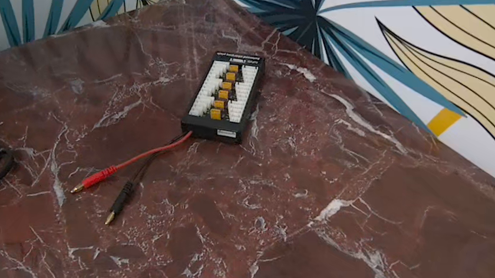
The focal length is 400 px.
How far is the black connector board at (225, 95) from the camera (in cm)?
48.1
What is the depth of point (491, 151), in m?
0.405
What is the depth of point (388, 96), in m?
0.478
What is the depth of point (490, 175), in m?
0.407
